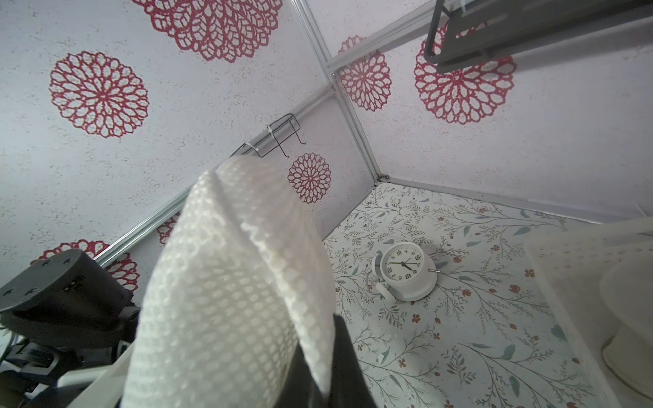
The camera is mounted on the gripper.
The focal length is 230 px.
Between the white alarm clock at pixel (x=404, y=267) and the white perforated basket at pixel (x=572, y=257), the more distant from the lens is the white alarm clock.
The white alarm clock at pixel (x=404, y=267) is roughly 12.5cm across.
